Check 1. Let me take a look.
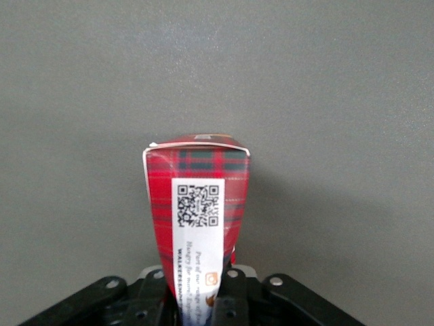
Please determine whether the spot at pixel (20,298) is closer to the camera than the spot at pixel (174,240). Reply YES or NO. NO
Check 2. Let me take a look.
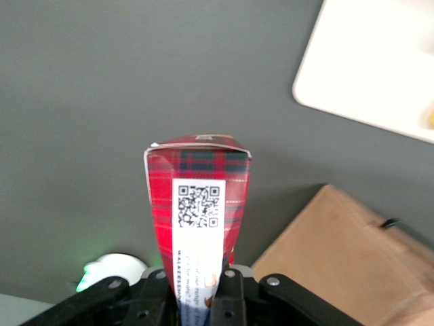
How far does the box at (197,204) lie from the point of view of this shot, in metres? 0.097 m
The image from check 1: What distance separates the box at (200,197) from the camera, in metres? 0.092 m
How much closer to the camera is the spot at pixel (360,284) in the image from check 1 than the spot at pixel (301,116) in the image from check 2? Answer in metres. 0.334 m
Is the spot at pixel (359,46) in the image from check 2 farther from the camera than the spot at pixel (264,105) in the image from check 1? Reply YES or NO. YES
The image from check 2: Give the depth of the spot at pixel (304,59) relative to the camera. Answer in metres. 0.503 m
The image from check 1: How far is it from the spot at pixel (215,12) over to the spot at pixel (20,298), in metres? 0.280 m
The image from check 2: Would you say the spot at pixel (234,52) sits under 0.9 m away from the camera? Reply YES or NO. YES
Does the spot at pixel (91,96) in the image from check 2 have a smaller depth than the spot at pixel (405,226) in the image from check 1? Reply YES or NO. NO
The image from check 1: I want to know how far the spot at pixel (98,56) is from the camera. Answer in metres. 0.189 m
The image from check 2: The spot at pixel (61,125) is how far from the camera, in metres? 0.577 m
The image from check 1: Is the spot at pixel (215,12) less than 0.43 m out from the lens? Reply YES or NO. YES
